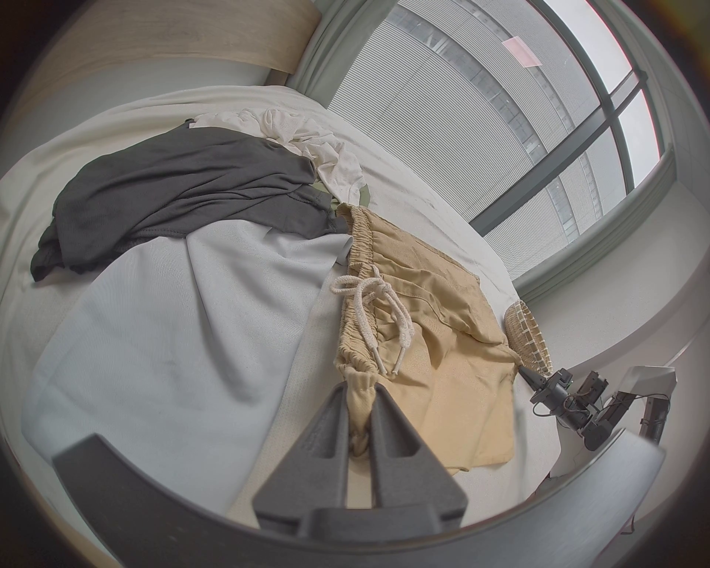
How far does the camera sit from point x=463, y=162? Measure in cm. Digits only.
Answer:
101.7
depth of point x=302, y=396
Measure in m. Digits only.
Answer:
0.139
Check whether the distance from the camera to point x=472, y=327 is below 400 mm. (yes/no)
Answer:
Yes.
